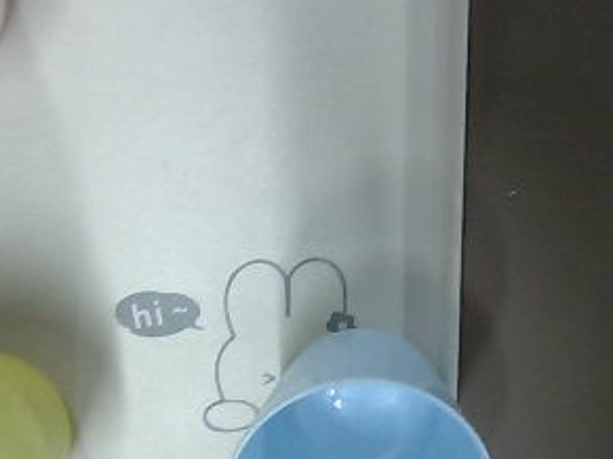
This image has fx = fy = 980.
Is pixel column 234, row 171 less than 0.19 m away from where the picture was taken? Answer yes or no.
No.
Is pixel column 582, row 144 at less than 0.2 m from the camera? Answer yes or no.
No.
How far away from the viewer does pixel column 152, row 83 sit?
0.332 m.
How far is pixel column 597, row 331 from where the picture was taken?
0.342 m.
